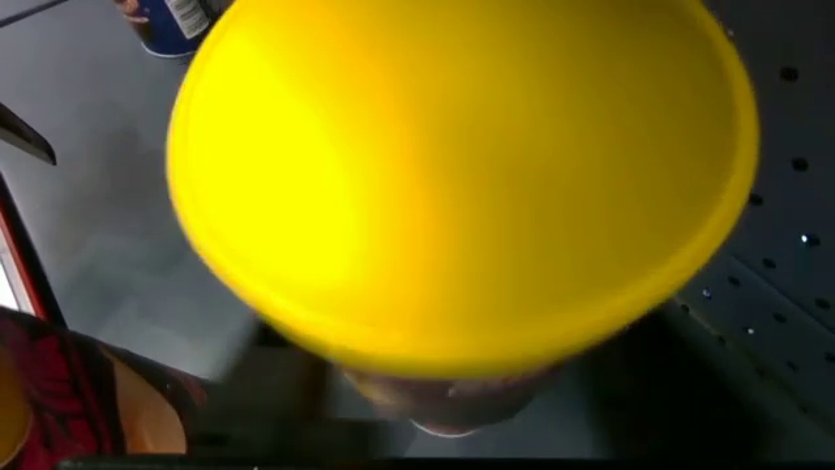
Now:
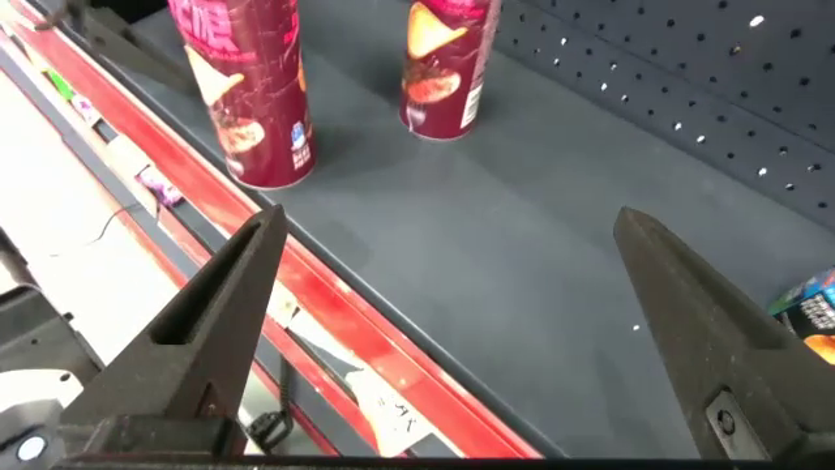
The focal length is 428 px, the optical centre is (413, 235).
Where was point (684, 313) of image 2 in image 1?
on the gripper
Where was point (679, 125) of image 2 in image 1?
out of view
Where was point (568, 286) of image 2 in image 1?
out of view
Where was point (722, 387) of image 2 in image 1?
on the gripper
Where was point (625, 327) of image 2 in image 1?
out of view
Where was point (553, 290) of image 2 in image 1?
out of view
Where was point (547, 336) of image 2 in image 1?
out of view
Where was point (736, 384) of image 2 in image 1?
on the gripper
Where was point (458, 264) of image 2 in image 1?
out of view
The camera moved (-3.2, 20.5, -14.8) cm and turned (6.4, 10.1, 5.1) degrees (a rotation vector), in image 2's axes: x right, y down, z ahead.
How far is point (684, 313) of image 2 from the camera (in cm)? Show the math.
In image 1: it moves with the camera, so can't triangulate
Depth by eye ≈ 8.8 cm
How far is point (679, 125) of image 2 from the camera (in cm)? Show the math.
In image 1: out of view, so can't triangulate
Depth by eye ≈ 36.5 cm
